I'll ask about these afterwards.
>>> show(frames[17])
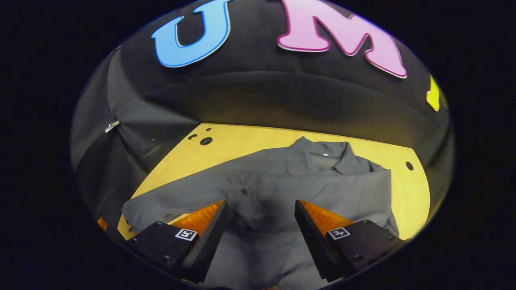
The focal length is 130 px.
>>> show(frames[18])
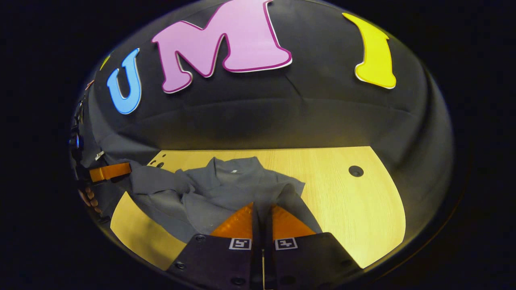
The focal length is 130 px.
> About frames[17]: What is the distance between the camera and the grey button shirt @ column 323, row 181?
about 0.300 m
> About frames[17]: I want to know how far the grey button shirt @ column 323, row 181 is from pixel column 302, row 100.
about 0.273 m
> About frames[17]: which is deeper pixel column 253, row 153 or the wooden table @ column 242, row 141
the wooden table @ column 242, row 141
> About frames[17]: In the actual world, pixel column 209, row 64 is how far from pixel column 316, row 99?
about 0.350 m
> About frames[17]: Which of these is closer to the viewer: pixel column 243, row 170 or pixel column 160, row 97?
pixel column 243, row 170
